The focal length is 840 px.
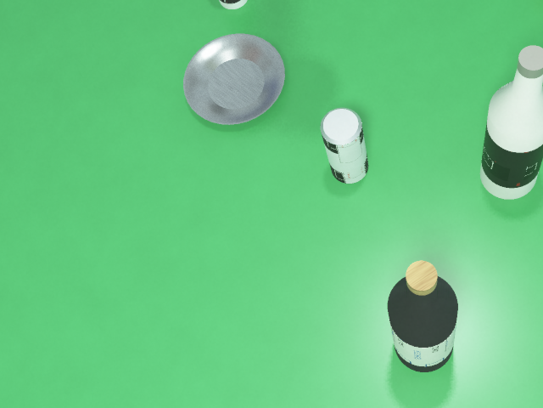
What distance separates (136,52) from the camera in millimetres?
1315

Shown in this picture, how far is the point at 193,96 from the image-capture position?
1249mm

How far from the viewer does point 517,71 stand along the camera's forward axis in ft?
2.900

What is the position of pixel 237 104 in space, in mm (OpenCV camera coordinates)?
(-50, -147, 1244)

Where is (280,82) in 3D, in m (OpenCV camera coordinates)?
(0.013, -0.179, 1.229)

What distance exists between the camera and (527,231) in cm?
110.1

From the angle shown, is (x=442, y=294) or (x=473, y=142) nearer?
(x=442, y=294)

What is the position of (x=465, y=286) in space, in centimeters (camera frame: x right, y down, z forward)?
(25.4, 10.7, 108.9)

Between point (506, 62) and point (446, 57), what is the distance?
0.283 ft

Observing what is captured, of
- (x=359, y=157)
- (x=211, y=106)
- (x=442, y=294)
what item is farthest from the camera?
(x=211, y=106)

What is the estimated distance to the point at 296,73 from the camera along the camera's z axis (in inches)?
49.26

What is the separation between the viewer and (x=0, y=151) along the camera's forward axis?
1.291 m

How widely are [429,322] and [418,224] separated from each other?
0.932 ft

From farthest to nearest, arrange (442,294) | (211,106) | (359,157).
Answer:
(211,106)
(359,157)
(442,294)

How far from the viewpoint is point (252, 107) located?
123.2 centimetres

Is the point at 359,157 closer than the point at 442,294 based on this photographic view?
No

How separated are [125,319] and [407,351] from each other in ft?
1.330

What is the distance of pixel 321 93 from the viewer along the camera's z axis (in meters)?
1.231

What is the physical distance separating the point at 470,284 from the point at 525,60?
34.1 centimetres

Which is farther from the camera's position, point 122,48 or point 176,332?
point 122,48

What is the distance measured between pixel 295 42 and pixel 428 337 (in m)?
0.564

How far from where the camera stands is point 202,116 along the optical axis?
122.8 centimetres

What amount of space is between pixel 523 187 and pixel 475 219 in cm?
7.7
